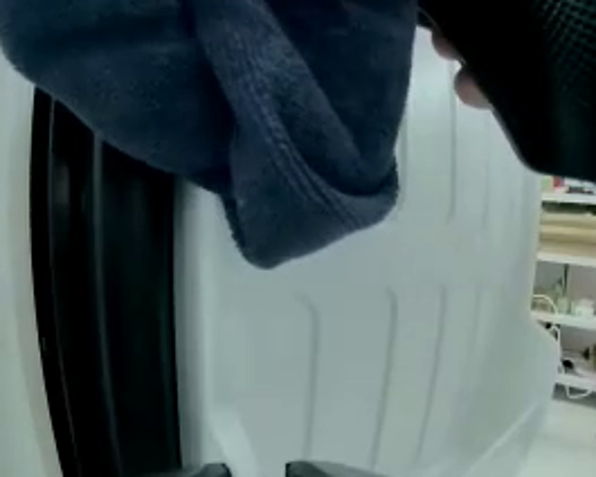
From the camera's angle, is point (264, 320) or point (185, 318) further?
point (264, 320)

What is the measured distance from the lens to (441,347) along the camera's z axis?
21.4cm

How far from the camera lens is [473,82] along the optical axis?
0.098m

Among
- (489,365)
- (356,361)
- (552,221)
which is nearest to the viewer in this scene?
(356,361)

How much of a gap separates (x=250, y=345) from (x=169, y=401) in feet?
0.129

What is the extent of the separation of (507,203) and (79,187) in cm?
29.8

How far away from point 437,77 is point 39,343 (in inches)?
10.32

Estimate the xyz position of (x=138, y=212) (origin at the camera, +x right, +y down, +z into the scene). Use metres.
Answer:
(-0.053, -0.010, 0.107)

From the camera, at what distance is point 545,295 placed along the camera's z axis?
2.355 meters

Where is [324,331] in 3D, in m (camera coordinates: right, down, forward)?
(0.013, 0.042, 0.152)

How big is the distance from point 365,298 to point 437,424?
13.7 centimetres

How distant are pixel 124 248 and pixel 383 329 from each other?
13.4cm

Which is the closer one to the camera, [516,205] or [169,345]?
[169,345]

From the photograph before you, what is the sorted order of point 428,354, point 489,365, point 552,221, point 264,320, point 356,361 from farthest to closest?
point 552,221
point 489,365
point 428,354
point 356,361
point 264,320

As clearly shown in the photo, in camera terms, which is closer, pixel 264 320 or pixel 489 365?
pixel 264 320

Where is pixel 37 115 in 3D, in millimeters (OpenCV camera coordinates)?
(-99, -52, 109)

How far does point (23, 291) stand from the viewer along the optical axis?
0.105 m

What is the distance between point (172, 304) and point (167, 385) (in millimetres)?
32

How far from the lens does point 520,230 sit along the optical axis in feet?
0.945

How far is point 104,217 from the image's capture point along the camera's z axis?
102 millimetres

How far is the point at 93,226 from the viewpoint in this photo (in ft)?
0.333

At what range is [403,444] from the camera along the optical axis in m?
0.197

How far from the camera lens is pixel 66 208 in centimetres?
10.4
